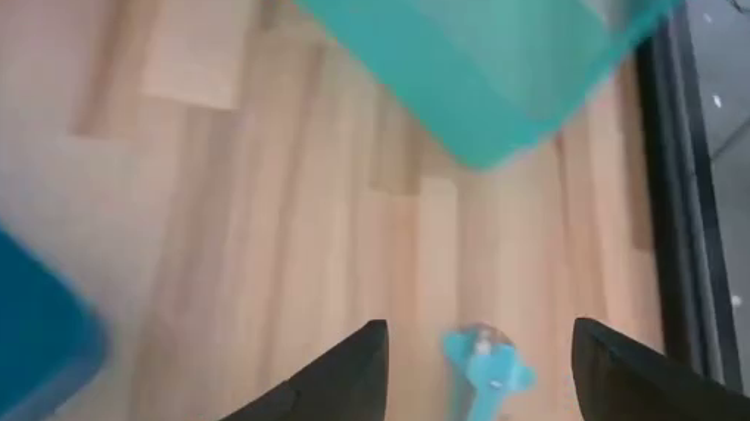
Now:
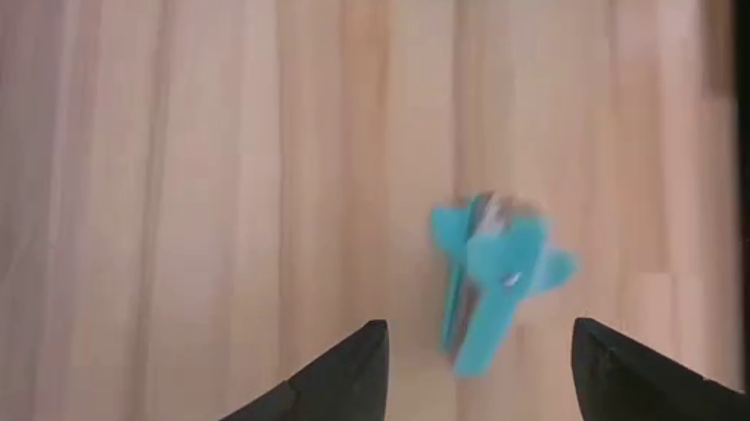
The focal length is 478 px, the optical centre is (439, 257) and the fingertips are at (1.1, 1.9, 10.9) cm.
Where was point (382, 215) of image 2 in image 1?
[411, 337]
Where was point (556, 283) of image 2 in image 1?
[525, 388]
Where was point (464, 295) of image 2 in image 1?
[465, 392]
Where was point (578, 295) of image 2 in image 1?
[539, 397]
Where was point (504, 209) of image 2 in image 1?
[491, 336]
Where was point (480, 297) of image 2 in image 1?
[476, 394]
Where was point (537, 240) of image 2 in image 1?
[512, 360]
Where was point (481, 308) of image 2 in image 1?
[476, 401]
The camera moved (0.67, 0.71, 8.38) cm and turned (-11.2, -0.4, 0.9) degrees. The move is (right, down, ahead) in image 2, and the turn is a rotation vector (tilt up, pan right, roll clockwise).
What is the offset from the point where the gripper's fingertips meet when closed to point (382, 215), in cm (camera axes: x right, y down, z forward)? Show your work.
Match in image 1: (411, 337)
Lens distortion: small
With the camera's turn undone = (411, 337) rotated by (11.2, 0.4, -0.9) degrees = (415, 243)
Parallax in x = 415 - 382 = 33 px
Pixels from centre = 415 - 439 = -24 px
Depth = (focal length * move right - pixels from centre * move ahead) / parallax = (478 * 0.67 - (-24) * 8.38) / 33 = (320.26 - (-201.12)) / 33 = 521.38 / 33 = 15.8 cm
Right of the camera = (x - centre x) * depth / focal length = (382 - 439) * 15.8 / 478 = -1.9 cm
Down from the camera = (y - centre y) * depth / focal length = (215 - 257) * 15.8 / 478 = -1.4 cm
From the fingertips = (right, down, depth) - fingertips = (-1.9, -1.4, 15.8) - (1.1, 1.9, 10.9) = (-3.0, -3.3, 4.9) cm
If I closed now, would that point be between the fingertips? no
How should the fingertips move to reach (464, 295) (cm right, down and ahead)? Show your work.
Match in image 1: (465, 392)
Lens distortion: small
With the camera's turn undone = (465, 392) rotated by (11.2, 0.4, -0.9) degrees = (469, 295)
Parallax in x = 469 - 464 = 5 px, too small to triangulate
Depth ~ 15.2 cm
Right of the camera = (x - centre x) * depth / focal length = (464 - 439) * 15.2 / 478 = 0.8 cm
Down from the camera = (y - centre y) * depth / focal length = (295 - 257) * 15.2 / 478 = 1.2 cm
From the fingertips = (right, down, depth) - fingertips = (0.8, 1.2, 15.2) - (1.1, 1.9, 10.9) = (-0.3, -0.7, 4.3) cm
If I closed now, would that point be between the fingertips? no
